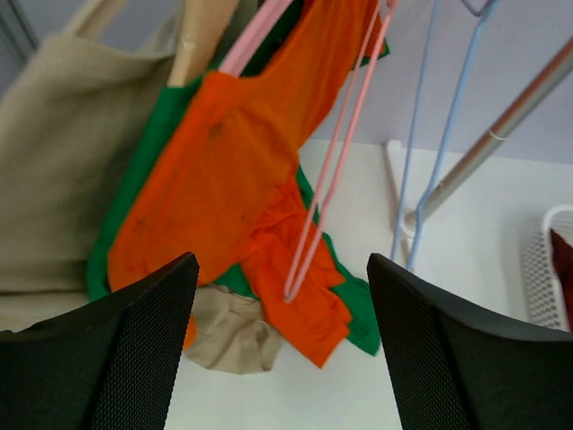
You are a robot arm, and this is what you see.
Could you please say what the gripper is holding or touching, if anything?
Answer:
The gripper doesn't appear to be holding anything between its two dark fingers.
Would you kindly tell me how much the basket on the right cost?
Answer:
I can't tell its price from the photo.
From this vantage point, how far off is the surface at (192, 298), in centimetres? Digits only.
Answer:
14.0
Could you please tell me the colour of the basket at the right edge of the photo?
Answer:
White
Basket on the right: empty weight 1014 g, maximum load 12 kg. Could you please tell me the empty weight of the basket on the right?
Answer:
1014 g
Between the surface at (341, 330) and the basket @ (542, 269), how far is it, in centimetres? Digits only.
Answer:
33.9
